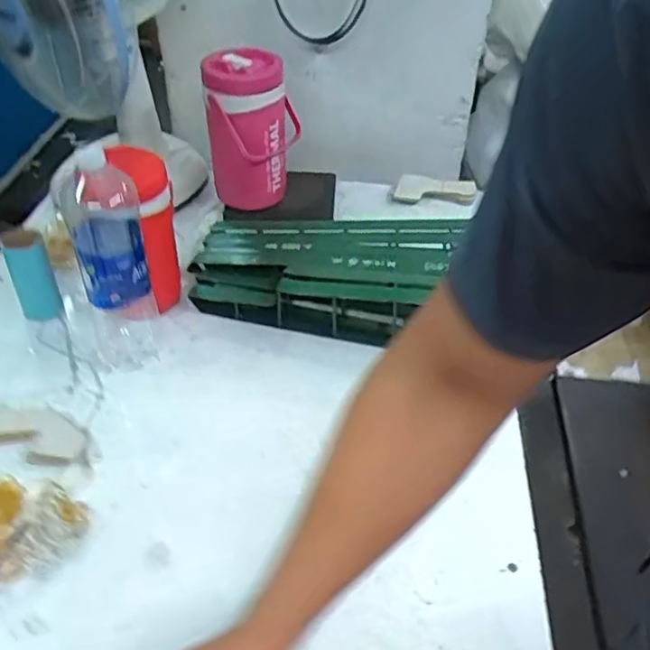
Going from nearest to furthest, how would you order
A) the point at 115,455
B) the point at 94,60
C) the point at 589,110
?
1. the point at 589,110
2. the point at 115,455
3. the point at 94,60

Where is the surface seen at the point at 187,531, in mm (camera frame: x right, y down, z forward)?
(-156, 233, 712)

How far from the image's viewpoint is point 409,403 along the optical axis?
385mm

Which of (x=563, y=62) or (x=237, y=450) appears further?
(x=237, y=450)

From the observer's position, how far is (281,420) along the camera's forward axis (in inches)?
32.68

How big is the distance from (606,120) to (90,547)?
0.662 metres

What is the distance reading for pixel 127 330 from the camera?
2.975 feet

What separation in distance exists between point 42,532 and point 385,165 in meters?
0.963

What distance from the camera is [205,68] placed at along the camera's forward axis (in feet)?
3.336

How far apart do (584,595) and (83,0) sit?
1.466 meters

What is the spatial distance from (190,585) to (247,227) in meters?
0.604

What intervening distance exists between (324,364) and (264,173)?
0.394 meters

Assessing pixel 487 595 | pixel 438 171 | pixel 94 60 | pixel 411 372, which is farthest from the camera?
pixel 438 171

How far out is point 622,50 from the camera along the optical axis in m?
0.220

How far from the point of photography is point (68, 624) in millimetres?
626

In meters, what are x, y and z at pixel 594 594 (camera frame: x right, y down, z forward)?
(0.592, 0.592, 1.382)

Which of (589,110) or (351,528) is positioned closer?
(589,110)

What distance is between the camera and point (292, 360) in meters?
0.902

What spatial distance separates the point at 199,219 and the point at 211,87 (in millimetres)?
256

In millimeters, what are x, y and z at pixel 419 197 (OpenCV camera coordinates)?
(181, -245, 1205)

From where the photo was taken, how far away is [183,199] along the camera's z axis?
1.242m

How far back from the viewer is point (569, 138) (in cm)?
25.2

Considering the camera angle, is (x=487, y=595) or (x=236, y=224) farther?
(x=236, y=224)
